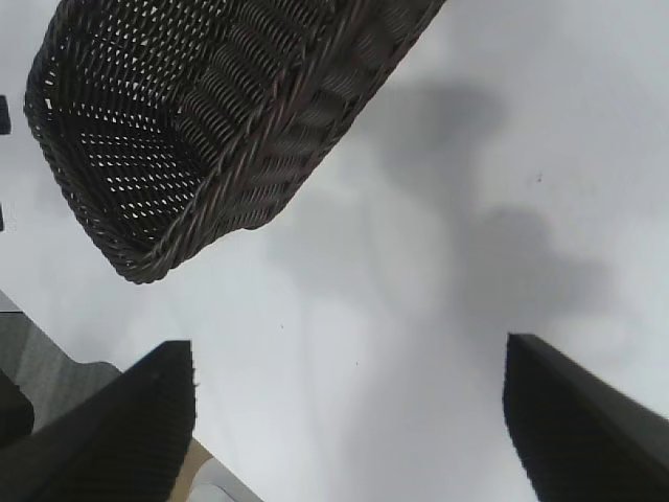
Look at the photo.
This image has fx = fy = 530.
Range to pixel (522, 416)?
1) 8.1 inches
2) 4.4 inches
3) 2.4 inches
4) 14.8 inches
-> 2
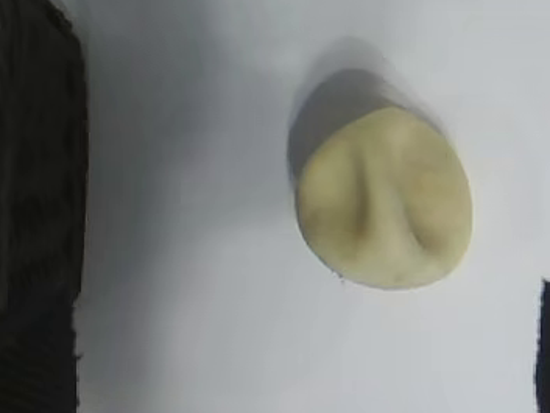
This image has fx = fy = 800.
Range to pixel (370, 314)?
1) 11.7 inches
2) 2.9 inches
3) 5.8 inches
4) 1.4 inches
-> 1
